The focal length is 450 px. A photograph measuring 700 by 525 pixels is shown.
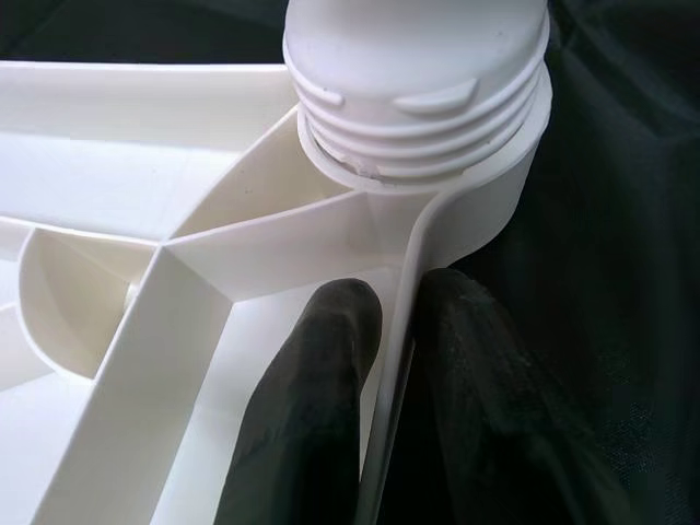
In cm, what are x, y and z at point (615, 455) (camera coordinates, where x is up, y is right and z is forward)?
(-4.5, 6.0, 10.2)

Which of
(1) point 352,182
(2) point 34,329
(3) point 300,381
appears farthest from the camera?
(2) point 34,329

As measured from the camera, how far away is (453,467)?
0.214 feet

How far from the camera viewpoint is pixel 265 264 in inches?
5.15

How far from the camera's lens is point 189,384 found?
0.446 ft

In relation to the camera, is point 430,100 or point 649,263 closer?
point 430,100

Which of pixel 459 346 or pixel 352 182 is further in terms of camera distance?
pixel 352 182

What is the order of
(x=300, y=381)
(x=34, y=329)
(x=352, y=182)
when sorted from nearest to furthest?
(x=300, y=381)
(x=352, y=182)
(x=34, y=329)

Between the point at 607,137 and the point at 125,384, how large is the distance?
0.164 m

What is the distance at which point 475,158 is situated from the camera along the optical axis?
0.089 m

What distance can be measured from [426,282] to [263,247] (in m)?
0.051

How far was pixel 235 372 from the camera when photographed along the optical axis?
139mm

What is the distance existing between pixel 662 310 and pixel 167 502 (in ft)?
0.477

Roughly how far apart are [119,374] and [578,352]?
0.118 metres

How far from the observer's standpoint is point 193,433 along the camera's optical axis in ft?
0.441

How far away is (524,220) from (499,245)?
0.012m

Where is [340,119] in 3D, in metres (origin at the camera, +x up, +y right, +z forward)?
(0.026, -0.002, 0.084)

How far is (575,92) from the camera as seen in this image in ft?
0.533

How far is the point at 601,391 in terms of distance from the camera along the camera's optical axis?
0.358 feet

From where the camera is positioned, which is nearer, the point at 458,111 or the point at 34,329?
the point at 458,111

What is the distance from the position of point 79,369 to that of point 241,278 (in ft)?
0.176

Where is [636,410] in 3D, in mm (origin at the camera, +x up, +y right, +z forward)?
(-36, 67, 105)

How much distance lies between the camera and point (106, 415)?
0.109 m
